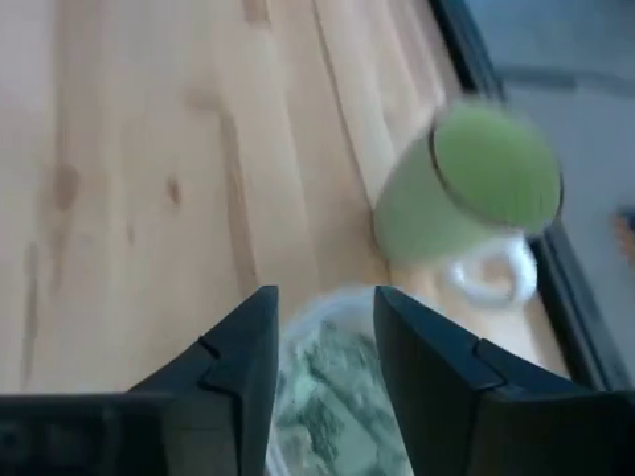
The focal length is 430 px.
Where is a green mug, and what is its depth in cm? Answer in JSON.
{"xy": [472, 189], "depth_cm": 24.3}
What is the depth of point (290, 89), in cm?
35.6
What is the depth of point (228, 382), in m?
0.062
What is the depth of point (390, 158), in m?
0.357
